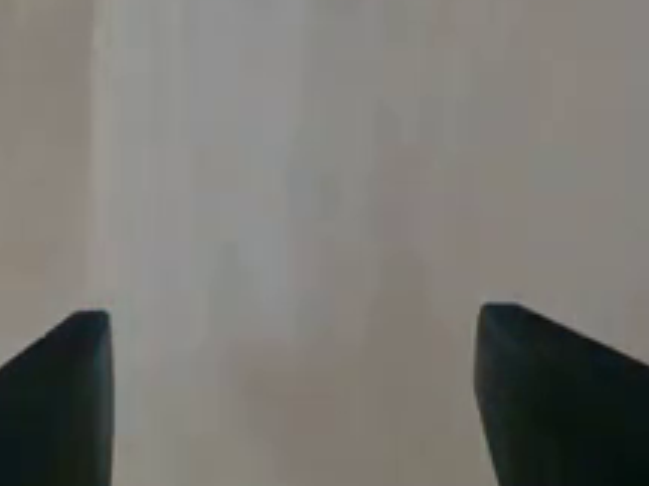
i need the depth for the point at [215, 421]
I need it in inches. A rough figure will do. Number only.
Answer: 8
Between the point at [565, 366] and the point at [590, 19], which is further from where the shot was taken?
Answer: point at [590, 19]
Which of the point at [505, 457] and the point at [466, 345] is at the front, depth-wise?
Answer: point at [505, 457]
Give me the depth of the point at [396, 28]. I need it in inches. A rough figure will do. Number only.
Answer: 8
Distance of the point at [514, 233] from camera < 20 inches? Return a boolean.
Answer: True
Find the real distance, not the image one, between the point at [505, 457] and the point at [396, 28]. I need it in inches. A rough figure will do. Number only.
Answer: 5
